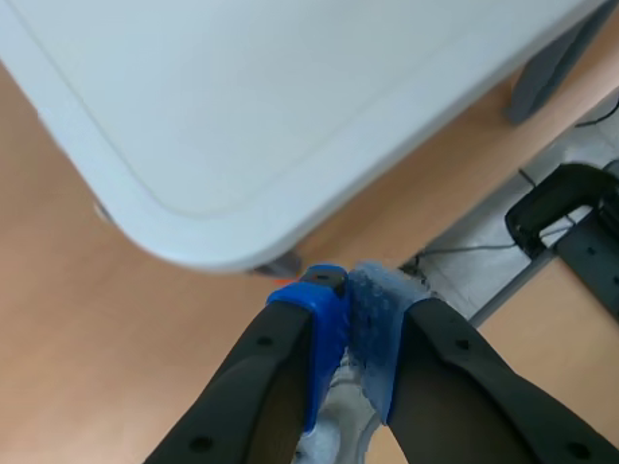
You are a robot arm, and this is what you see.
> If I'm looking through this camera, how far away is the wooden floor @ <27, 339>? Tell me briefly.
Somewhere near 486 mm.
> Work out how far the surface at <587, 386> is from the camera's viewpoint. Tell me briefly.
403 mm from the camera.
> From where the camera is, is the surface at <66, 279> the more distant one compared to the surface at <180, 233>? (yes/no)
yes
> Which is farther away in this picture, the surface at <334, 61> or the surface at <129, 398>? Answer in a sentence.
The surface at <129, 398> is further.
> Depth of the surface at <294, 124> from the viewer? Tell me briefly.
Approximately 246 mm.
